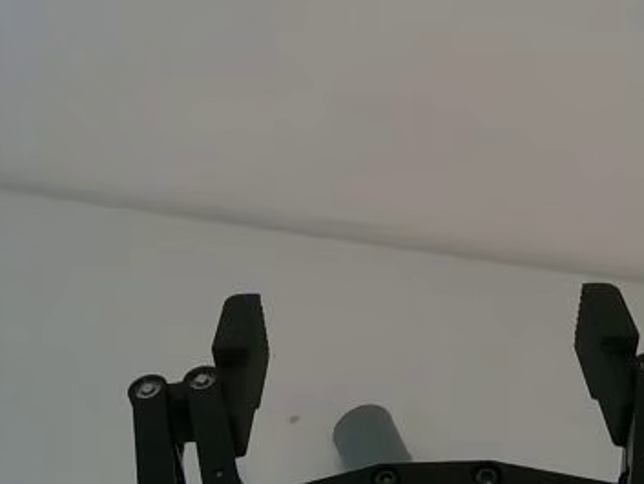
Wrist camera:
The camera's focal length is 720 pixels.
From the point at x=411, y=115, how far is the collar at pixel x=373, y=439? Reply in plain English. Answer: ~210mm
From the point at x=469, y=294, how far is the point at x=416, y=88? Reply in plain English. Answer: ~128mm
From the point at x=422, y=413, how far is the point at x=509, y=397? Reply in plain English. Answer: ~47mm
From the point at x=121, y=236, how far is the point at x=316, y=289? Reply in plain English. Answer: ~143mm
Say which is nearer to the lens: the point at x=422, y=413 or the point at x=316, y=289. Reply in plain English. Answer: It's the point at x=422, y=413.
Which is closer: the collar at pixel x=373, y=439, the point at x=411, y=115? Reply in plain English. Answer: The closer one is the collar at pixel x=373, y=439.
